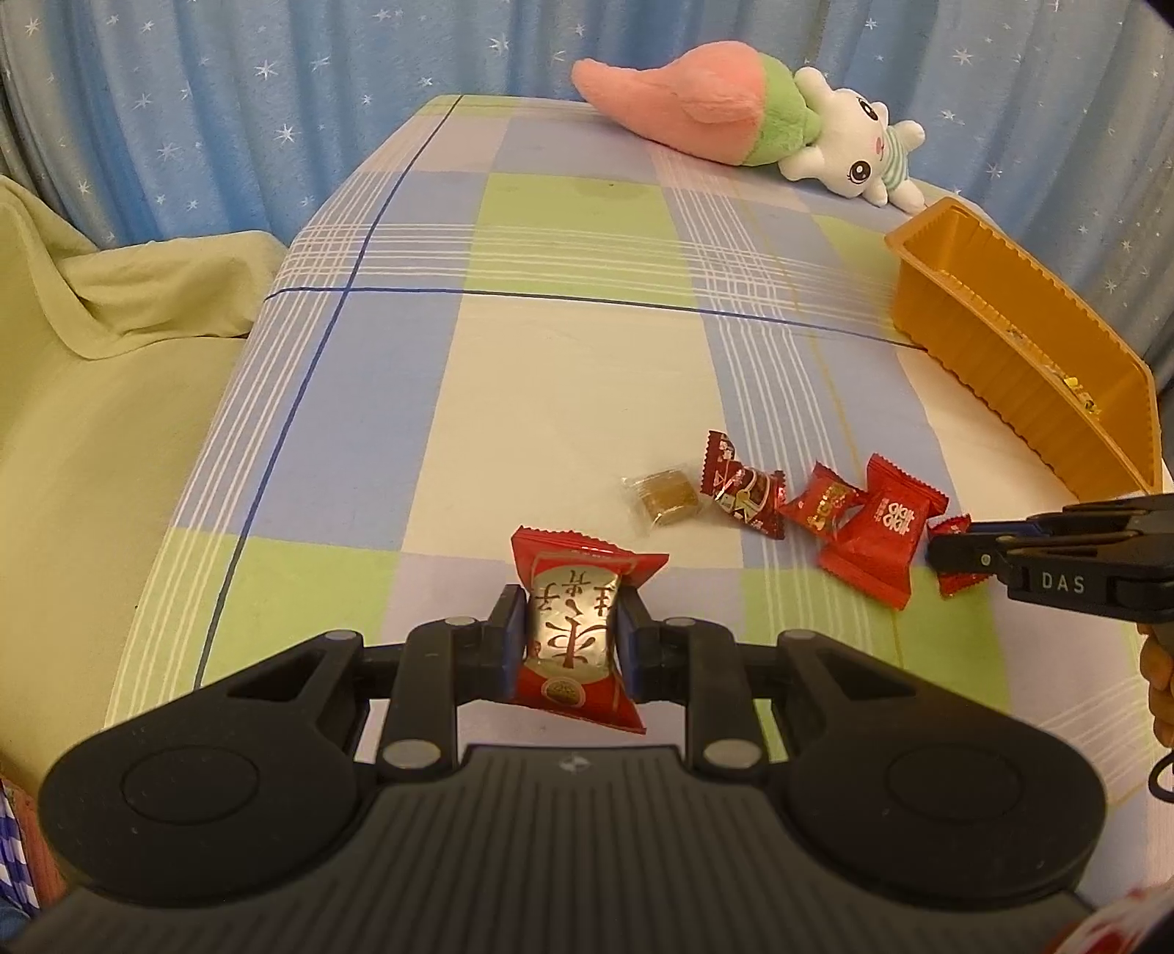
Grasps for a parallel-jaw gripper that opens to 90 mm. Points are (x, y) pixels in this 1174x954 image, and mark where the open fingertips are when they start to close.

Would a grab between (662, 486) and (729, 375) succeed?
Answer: No

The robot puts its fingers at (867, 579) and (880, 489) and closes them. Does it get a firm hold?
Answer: No

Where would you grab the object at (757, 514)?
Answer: [[818, 580], [858, 452]]

